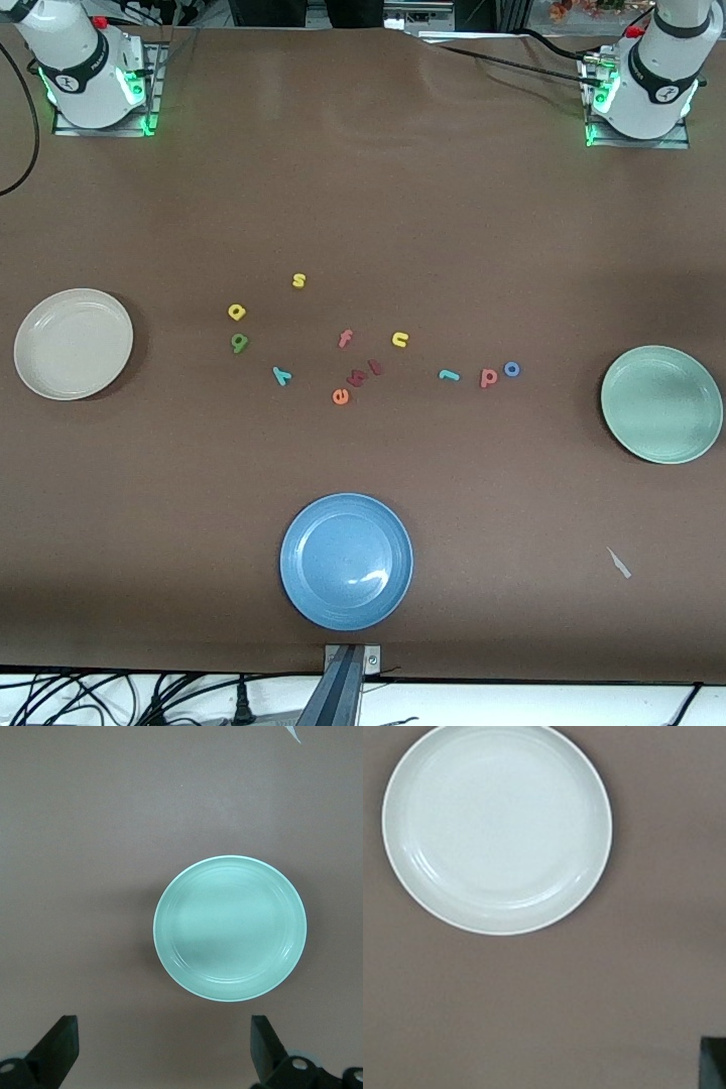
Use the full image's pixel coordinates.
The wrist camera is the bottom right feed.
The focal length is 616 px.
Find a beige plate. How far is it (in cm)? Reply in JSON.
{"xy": [496, 825], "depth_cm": 54.9}
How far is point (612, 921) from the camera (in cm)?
57.3
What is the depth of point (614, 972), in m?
0.586
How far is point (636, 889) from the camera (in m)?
0.564
